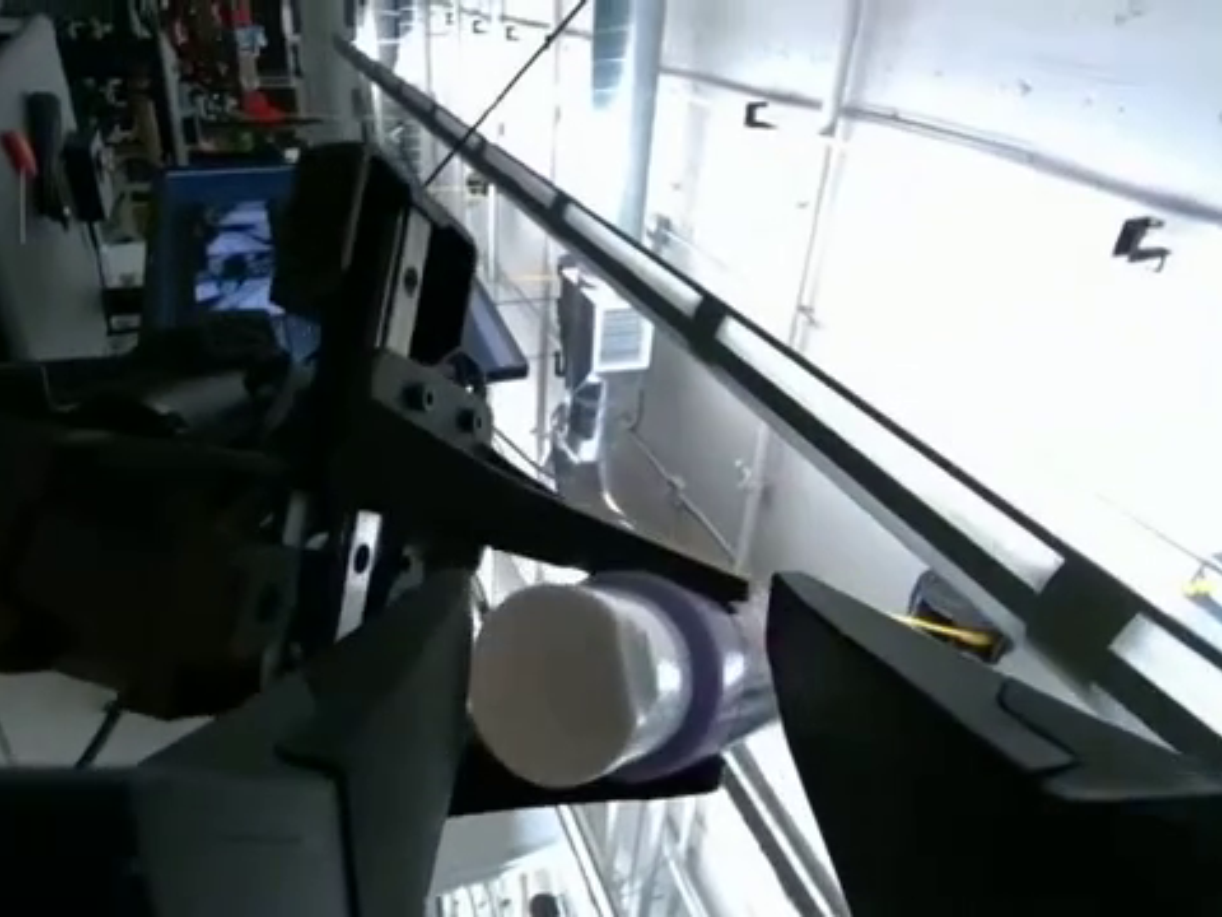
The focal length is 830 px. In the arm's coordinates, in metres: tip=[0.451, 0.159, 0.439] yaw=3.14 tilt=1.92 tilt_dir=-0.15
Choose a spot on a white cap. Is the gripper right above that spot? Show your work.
White cap: at (581, 686)
Spot straight below the gripper: (625, 604)
Error right in the picture ≈ 0.000 m
Error up in the picture ≈ 0.013 m, ignoring height (the point only appears below the landing spot because of the viewpoint)
Picture right, in the arm's axes = (cos(yaw), sin(yaw)) = (cos(3.14), sin(3.14)) = (-1.000, 0.002)
Picture up, in the arm's axes = (-sin(yaw), cos(yaw)) = (-0.002, -1.000)
Move = error right × picture right + error up × picture up = 0.000 × (-1.000, 0.002) + 0.013 × (-0.002, -1.000) = (0.000, -0.013) m
Goal = tip + move = (0.451, 0.159) + (0.000, -0.013) = (0.451, 0.146) m
Distance to move = √(0.000² + (-0.013)²) = 0.013 m
Lined up (within 0.02 m)? 0.013 < 0.02, so yes
